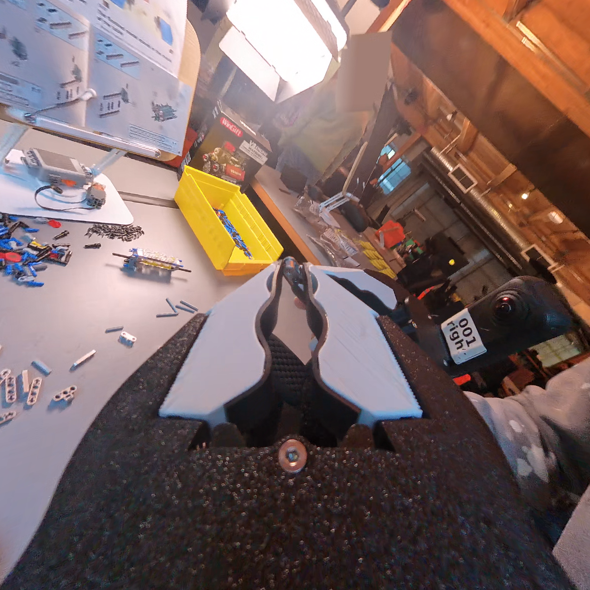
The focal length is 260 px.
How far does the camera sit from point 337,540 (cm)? 4.2
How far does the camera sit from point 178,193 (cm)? 72.2
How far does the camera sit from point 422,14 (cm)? 325.3
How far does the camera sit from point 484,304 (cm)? 20.3
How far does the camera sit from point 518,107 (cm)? 300.6
